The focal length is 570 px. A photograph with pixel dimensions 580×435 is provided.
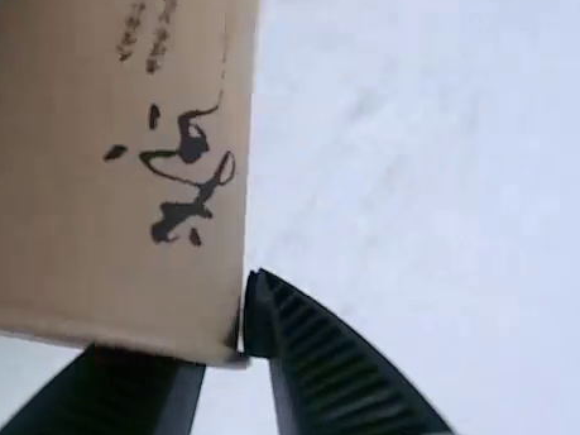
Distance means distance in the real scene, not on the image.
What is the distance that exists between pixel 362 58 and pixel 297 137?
1.34 inches

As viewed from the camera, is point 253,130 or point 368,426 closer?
point 368,426

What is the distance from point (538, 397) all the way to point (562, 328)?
0.101 feet

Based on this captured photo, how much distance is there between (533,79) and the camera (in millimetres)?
219

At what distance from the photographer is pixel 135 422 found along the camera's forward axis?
0.088 meters

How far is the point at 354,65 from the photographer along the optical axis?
19.1cm

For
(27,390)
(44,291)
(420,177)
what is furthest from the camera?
(420,177)

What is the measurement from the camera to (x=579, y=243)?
0.242 metres

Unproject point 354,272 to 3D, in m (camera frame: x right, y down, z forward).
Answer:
(0.023, 0.019, 0.205)

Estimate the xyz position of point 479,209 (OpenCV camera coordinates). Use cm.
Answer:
(7.1, -0.3, 22.1)

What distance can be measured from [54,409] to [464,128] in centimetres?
17.0

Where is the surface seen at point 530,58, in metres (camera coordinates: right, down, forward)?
(0.088, -0.058, 0.217)

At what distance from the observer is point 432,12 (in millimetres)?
198

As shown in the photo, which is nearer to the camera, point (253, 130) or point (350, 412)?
point (350, 412)

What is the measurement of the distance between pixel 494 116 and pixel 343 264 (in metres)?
0.078

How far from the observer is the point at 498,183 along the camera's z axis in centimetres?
22.2

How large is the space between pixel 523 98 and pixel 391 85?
0.056m

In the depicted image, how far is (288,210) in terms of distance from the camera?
0.191m

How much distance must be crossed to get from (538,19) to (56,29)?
0.180 meters

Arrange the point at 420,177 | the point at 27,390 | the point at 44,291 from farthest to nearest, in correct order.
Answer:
the point at 420,177
the point at 27,390
the point at 44,291

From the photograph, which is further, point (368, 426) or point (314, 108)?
point (314, 108)

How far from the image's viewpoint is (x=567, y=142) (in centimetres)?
23.0

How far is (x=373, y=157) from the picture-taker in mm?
200
